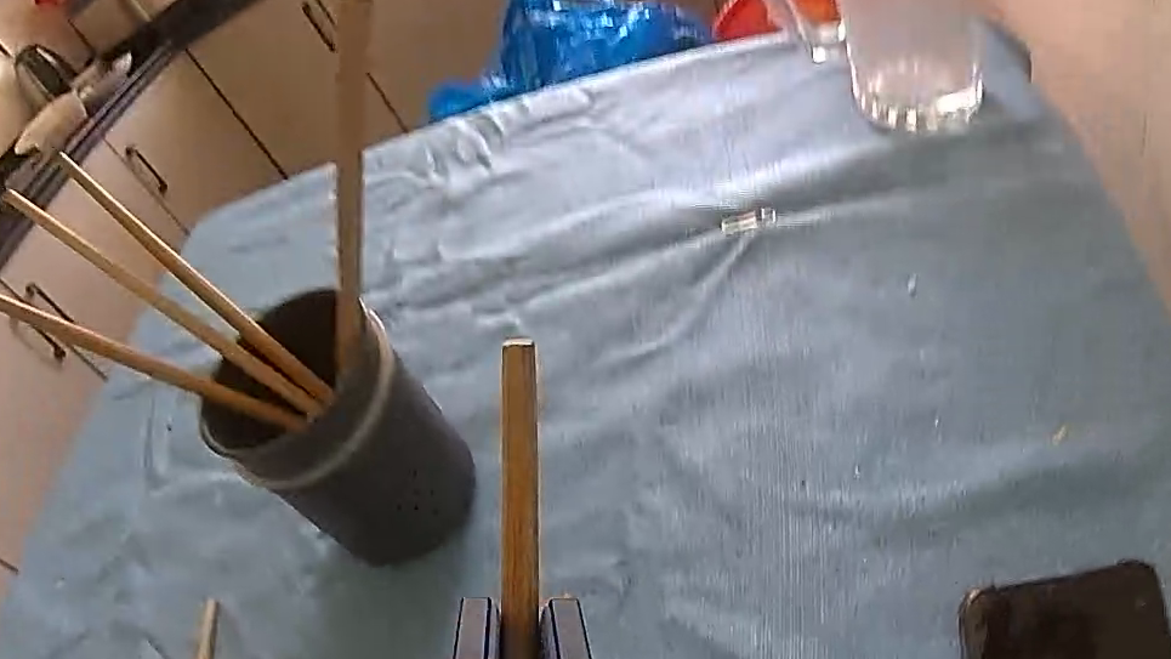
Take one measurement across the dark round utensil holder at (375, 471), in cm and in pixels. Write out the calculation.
Physical span ≈ 7.1 cm
Edges: (297, 510), (402, 362)
Span in pixels = √((402 - 297)² + (510 - 362)²) = 181 px
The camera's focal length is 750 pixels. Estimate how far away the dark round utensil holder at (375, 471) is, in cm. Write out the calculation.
Distance from the camera = focal length · physical span / span in pixels = 750 · 7.1 / 181 = 29.4 cm
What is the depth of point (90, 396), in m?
1.159
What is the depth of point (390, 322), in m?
0.431
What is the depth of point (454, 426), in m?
0.358
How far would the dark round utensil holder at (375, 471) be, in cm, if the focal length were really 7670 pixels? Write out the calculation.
Distance from the camera = focal length · physical span / span in pixels = 7670 · 7.1 / 181 = 300.9 cm
